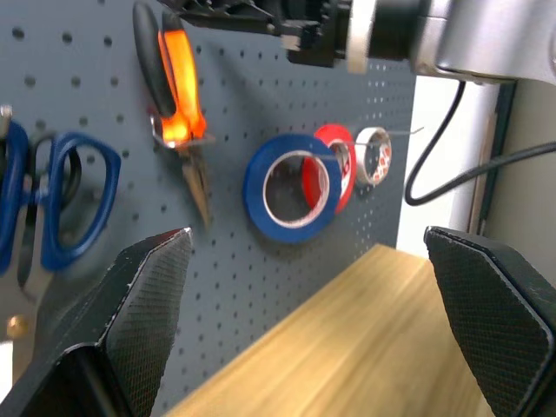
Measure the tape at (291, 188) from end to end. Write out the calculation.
Physical size ≈ 11.6 cm
Endpoints: (288, 242), (295, 135)
Size in pixels = √((295 − 288)² + (242 − 135)²) = 107 px
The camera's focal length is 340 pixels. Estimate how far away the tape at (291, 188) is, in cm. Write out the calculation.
Depth = focal length × physical size / size in pixels = 340 × 11.6 / 107 = 36.9 cm
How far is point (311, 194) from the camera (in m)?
0.398
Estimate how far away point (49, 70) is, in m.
0.205
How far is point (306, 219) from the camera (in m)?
0.391
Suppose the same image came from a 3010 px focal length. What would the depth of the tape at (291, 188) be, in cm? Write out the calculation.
Depth = focal length × physical size / size in pixels = 3010 × 11.6 / 107 = 326.3 cm
